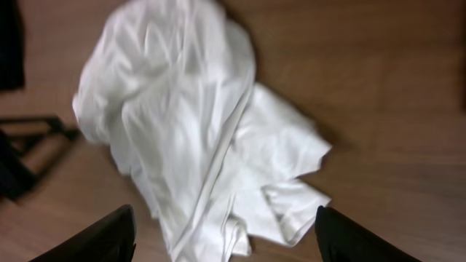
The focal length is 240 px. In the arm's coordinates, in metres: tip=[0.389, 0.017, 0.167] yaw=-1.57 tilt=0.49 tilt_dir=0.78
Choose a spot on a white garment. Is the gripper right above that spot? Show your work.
White garment: pixel (214, 145)
Spot straight below the gripper: (285, 151)
Offset right in the image ≈ -0.074 m
Offset up in the image ≈ 0.004 m
Image right, in the arm's axes = (cos(yaw), sin(yaw)) = (cos(-1.57), sin(-1.57)) = (0.001, -1.000)
Image up, in the arm's axes = (-sin(yaw), cos(yaw)) = (1.000, 0.001)
Move = offset right × image right + offset up × image up = -0.074 × (0.001, -1.000) + 0.004 × (1.000, 0.001) = (0.004, 0.074) m
Target = tip + move = (0.389, 0.017) + (0.004, 0.074) = (0.393, 0.091) m
Length of the move = √(0.004² + 0.074²) = 0.074 m
Lined up (within 0.02 m)? 0.074 ≥ 0.02, so no
